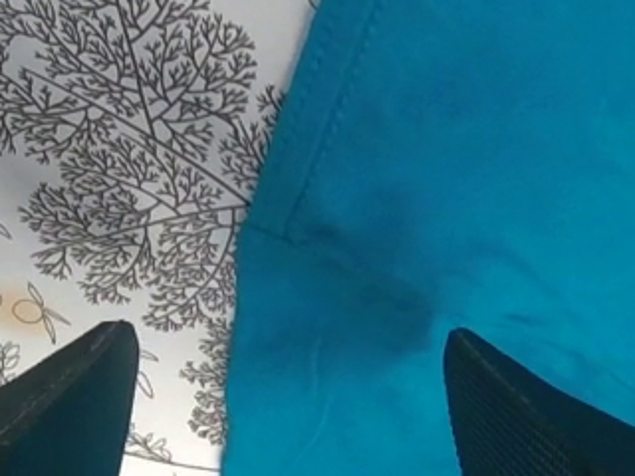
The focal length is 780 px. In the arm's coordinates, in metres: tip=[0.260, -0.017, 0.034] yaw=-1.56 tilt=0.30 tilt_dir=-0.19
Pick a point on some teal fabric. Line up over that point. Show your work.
Teal fabric: at (612, 123)
Going straight down, the gripper lands at: (277, 275)
Gap right in the picture: about 0.064 m
Gap up in the picture: about 0.035 m
Picture right, in the arm's axes = (cos(yaw), sin(yaw)) = (cos(-1.56), sin(-1.56)) = (0.011, -1.000)
Picture up, in the arm's axes = (-sin(yaw), cos(yaw)) = (1.000, 0.011)
Move = gap right * picture right + gap up * picture up = 0.064 * (0.011, -1.000) + 0.035 * (1.000, 0.011) = (0.036, -0.064) m
Target = tip + move = (0.260, -0.017) + (0.036, -0.064) = (0.296, -0.081) m
Distance to move = sqrt(0.036^2 + (-0.064)^2) = 0.073 m
Lined up before the move (within 0.02 m)? 0.073 >= 0.02, so no
